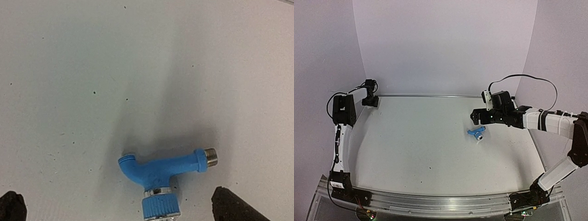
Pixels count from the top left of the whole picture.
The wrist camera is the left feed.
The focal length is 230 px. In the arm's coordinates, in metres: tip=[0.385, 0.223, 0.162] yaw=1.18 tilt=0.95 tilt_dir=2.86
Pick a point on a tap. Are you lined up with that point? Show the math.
Tap: pixel (165, 174)
Where the gripper would land if lowered straight down: (139, 202)
Gap right in the image: about 0.029 m
Gap up in the image: about 0.029 m
Image right, in the arm's axes = (cos(yaw), sin(yaw)) = (cos(1.18), sin(1.18)) = (0.381, 0.925)
Image up, in the arm's axes = (-sin(yaw), cos(yaw)) = (-0.925, 0.381)
Move = gap right * image right + gap up * image up = 0.029 * (0.381, 0.925) + 0.029 * (-0.925, 0.381) = (-0.016, 0.038) m
Target = tip + move = (0.385, 0.223) + (-0.016, 0.038) = (0.369, 0.261) m
Length of the move = sqrt((-0.016)^2 + 0.038^2) = 0.041 m
Lined up (within 0.02 m)? 0.041 >= 0.02, so no
